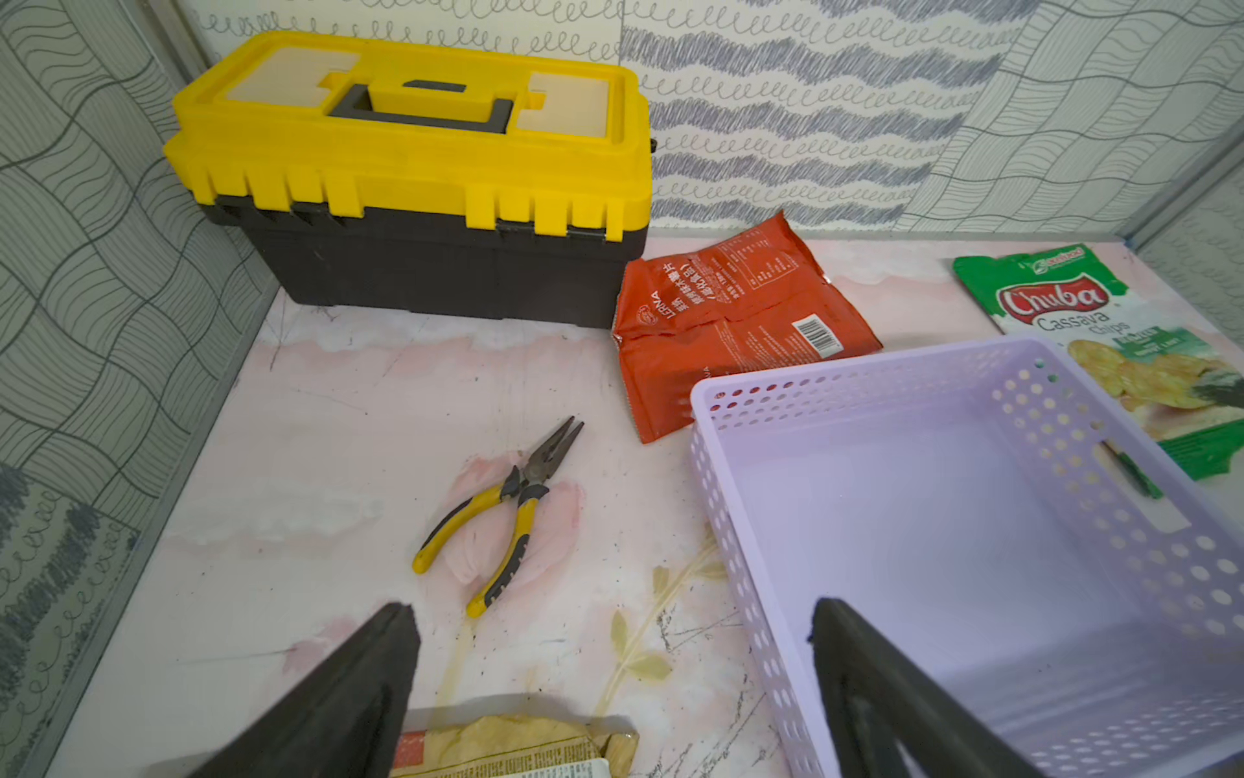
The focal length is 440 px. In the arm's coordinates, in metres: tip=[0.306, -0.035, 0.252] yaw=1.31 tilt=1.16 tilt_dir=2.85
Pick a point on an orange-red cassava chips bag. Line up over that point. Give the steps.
Orange-red cassava chips bag: at (727, 309)
Spot straight below the gripper: (596, 714)
Offset right in the image ≈ 0.133 m
Offset up in the image ≈ 0.326 m
Image right, in the arm's axes = (cos(yaw), sin(yaw)) = (cos(1.31), sin(1.31)) = (0.258, 0.966)
Image up, in the arm's axes = (-sin(yaw), cos(yaw)) = (-0.966, 0.258)
Move = offset right · image right + offset up · image up = 0.133 · (0.258, 0.966) + 0.326 · (-0.966, 0.258) = (-0.281, 0.213) m
Target = tip + move = (0.306, -0.035) + (-0.281, 0.213) = (0.025, 0.178) m
Length of the move = √((-0.281)² + 0.213²) = 0.353 m
Lined up already (within 0.02 m)? 0.353 ≥ 0.02, so no
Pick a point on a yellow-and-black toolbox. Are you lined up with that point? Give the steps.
Yellow-and-black toolbox: at (429, 179)
Spot straight below the gripper: (596, 714)
Offset right in the image ≈ -0.130 m
Offset up in the image ≈ 0.286 m
Image right, in the arm's axes = (cos(yaw), sin(yaw)) = (cos(1.31), sin(1.31)) = (0.258, 0.966)
Image up, in the arm's axes = (-sin(yaw), cos(yaw)) = (-0.966, 0.258)
Move = offset right · image right + offset up · image up = -0.130 · (0.258, 0.966) + 0.286 · (-0.966, 0.258) = (-0.310, -0.052) m
Target = tip + move = (0.306, -0.035) + (-0.310, -0.052) = (-0.004, -0.087) m
Length of the move = √((-0.310)² + (-0.052)²) = 0.314 m
Lined up (within 0.02 m)? 0.314 ≥ 0.02, so no
